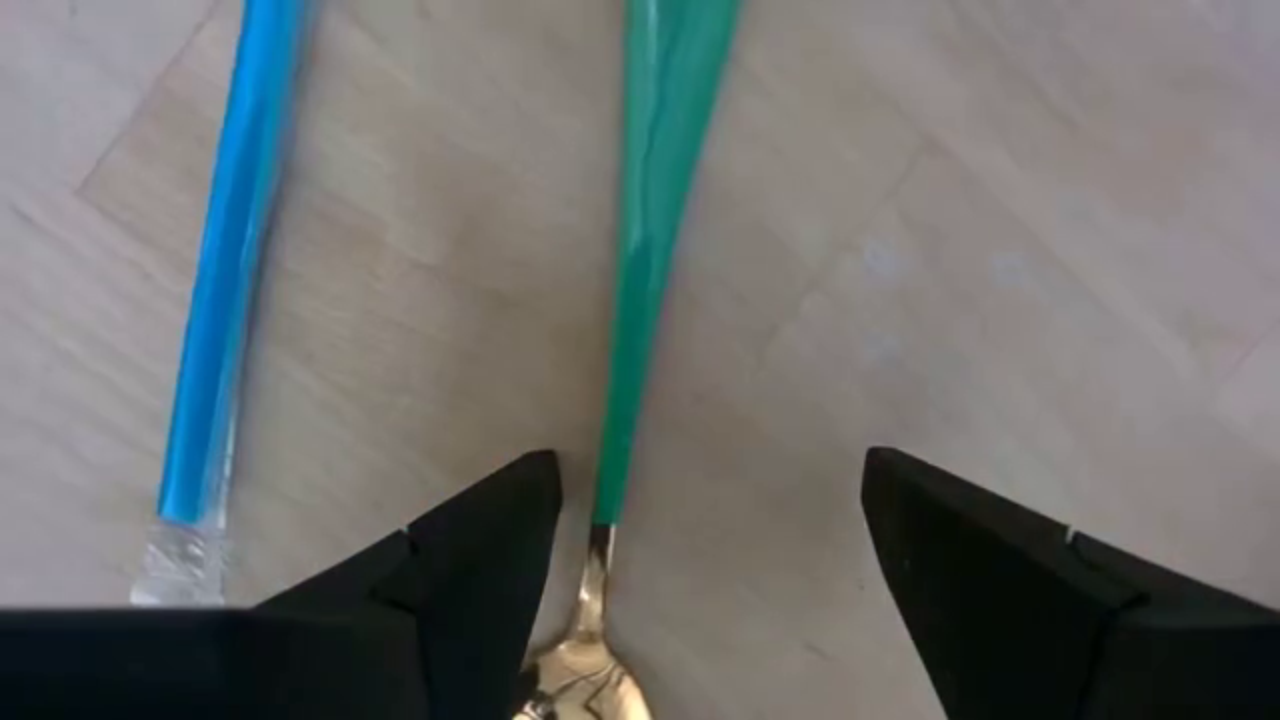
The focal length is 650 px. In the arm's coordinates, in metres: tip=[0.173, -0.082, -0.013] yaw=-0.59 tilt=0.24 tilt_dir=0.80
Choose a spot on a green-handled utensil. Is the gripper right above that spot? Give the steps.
Green-handled utensil: pixel (585, 687)
Where the gripper would land: (706, 474)
Gap right in the picture ≈ -0.021 m
Gap up in the picture ≈ -0.037 m
Picture right, in the arm's axes = (cos(yaw), sin(yaw)) = (cos(-0.59), sin(-0.59)) = (0.831, -0.556)
Picture up, in the arm's axes = (-sin(yaw), cos(yaw)) = (0.556, 0.831)
Move = gap right × picture right + gap up × picture up = -0.021 × (0.831, -0.556) + (-0.037) × (0.556, 0.831) = (-0.038, -0.019) m
Target = tip + move = (0.173, -0.082) + (-0.038, -0.019) = (0.135, -0.101) m
Distance to move = √((-0.038)² + (-0.019)²) = 0.042 m
Lined up (within 0.02 m)? 0.042 ≥ 0.02, so no
